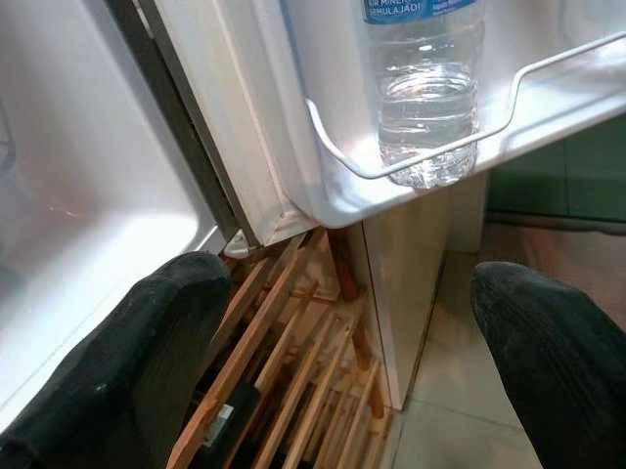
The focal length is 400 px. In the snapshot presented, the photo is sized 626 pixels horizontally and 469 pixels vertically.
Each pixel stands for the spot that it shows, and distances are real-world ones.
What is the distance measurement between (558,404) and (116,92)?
0.280m

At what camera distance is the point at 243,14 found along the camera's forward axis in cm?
18.6

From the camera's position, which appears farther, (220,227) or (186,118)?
(220,227)

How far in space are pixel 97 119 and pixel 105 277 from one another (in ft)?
0.385

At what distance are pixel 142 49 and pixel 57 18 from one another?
5.0 cm

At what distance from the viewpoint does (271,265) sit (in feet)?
1.128

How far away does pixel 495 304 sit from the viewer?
0.087 meters

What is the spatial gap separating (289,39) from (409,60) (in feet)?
0.207

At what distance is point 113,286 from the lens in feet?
0.964

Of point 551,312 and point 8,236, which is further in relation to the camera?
point 8,236

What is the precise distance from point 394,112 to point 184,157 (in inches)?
6.06

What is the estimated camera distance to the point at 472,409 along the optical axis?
0.823 metres

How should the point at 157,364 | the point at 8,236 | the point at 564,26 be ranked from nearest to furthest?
1. the point at 157,364
2. the point at 564,26
3. the point at 8,236

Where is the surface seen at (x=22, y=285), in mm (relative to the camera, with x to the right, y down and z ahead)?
(-237, 42, 319)

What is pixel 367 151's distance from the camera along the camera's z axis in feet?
0.840

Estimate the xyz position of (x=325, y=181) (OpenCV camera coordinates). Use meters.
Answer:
(0.006, -0.032, 0.237)

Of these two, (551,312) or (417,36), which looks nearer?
(551,312)

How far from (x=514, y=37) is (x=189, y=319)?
309mm

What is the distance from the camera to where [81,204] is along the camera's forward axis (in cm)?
36.2

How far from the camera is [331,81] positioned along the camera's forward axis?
237 millimetres

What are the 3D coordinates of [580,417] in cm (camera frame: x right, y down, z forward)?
(4.1, 2.9, 6.1)

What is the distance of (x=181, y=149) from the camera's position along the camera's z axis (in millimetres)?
284

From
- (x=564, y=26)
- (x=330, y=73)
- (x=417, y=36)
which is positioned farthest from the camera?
(x=564, y=26)
